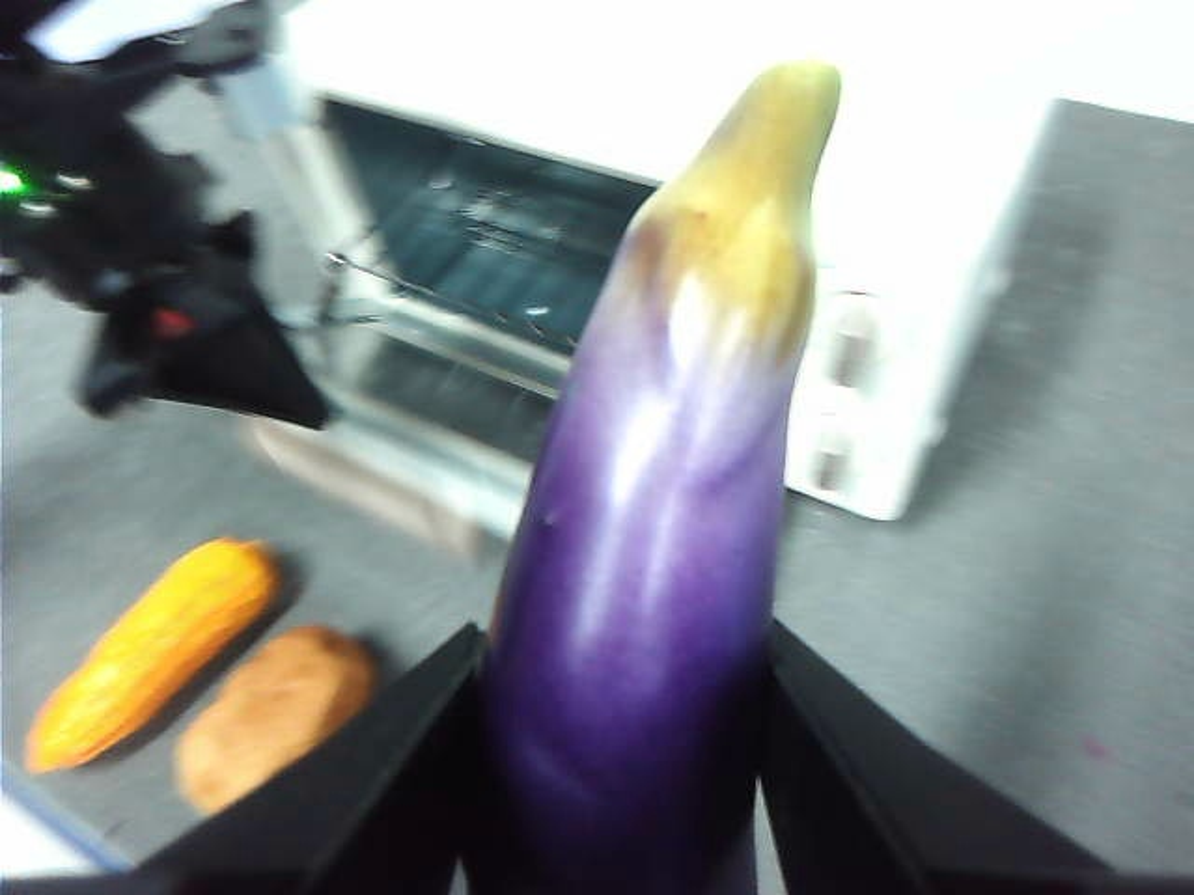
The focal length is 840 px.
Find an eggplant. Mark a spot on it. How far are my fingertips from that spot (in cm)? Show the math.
Where the fingertips would meet: at (618, 646), depth: about 12.3 cm
Eggplant: at (653, 558), depth: about 8.7 cm
Ahead = object depth - fingertip depth = 8.7 - 12.3 = -3.6 cm
Right of the fingertips: about 0.3 cm
Down from the fingertips: about -1.8 cm
Straight-line distance = sqrt(ahead^2 + right^2 + down^2) = sqrt((-3.6)^2 + 0.3^2 + (-1.8)^2) = 4.0 cm
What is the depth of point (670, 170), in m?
0.324
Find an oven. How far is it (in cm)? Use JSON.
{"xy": [894, 336], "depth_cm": 32.7}
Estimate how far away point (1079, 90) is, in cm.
66.2
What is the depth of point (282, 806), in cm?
7.5
